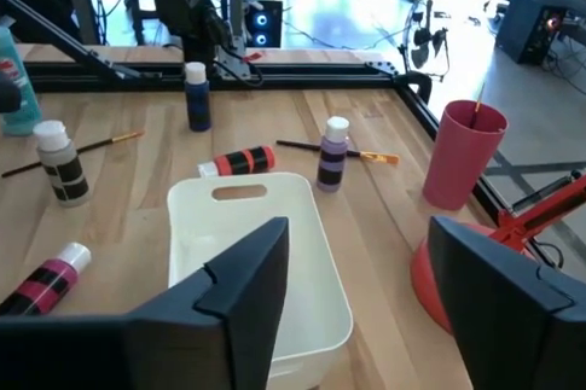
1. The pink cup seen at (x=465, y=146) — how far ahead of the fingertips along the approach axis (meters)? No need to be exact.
Approx. 0.34 m
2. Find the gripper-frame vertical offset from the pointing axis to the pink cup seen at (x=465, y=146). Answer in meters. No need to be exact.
Down 0.08 m
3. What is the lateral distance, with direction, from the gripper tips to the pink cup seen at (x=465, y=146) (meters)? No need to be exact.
Right 0.15 m
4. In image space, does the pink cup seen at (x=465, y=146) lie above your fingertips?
Yes
